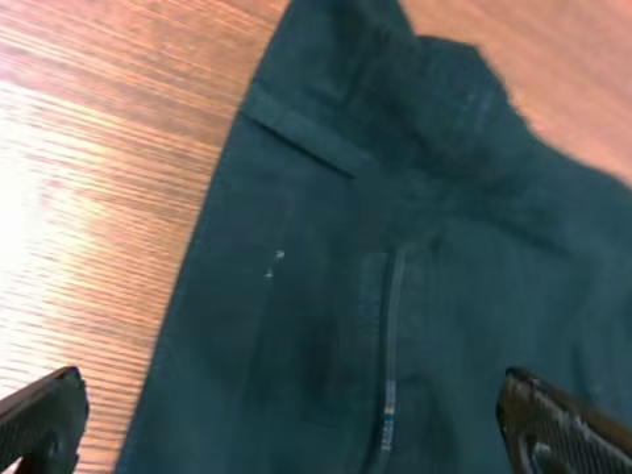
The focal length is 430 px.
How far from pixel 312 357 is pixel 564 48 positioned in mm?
279

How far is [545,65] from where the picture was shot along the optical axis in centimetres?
29.3

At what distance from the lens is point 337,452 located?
18.7cm

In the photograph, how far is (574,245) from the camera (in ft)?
0.88

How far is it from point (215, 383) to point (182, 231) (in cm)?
6.5

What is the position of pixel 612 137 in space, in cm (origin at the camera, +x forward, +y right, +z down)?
(31.9, 21.6, -7.2)

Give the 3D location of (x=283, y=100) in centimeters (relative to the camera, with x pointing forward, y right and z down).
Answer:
(19.7, -1.5, -6.3)

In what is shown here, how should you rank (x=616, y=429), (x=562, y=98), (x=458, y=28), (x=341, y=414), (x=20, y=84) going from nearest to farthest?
1. (x=616, y=429)
2. (x=20, y=84)
3. (x=341, y=414)
4. (x=458, y=28)
5. (x=562, y=98)

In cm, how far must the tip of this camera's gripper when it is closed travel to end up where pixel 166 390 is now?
9.3

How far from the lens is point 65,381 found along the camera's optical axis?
0.09 metres

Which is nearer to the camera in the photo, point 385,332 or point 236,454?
point 236,454

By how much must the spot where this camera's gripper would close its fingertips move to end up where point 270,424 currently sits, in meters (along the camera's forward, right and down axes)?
(0.084, -0.014, 0.045)

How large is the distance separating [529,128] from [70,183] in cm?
25.8

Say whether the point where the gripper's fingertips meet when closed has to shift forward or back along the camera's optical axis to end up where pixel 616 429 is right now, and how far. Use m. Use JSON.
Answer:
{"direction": "back", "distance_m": 0.028}

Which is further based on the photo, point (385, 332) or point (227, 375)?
point (385, 332)

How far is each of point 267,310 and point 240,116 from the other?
8.7cm

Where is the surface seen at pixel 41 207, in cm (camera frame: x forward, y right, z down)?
(15.5, -10.3, -1.1)

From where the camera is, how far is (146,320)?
0.17 m

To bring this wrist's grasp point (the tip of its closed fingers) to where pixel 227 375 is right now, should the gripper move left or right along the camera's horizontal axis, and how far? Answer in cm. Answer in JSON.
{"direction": "left", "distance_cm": 3.1}

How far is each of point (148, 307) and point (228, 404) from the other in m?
0.05

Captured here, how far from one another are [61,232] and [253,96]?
9.9cm

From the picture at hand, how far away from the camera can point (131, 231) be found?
0.17m

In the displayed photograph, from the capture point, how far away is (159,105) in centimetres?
17.8

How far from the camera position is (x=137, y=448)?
0.520 feet

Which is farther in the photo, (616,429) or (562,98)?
(562,98)

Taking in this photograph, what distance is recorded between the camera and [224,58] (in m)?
0.19

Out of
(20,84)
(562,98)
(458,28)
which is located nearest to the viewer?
(20,84)
